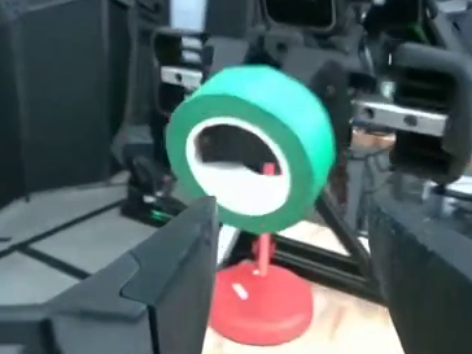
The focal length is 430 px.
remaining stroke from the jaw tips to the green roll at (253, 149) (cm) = 6.6
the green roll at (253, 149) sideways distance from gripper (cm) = left 1.5
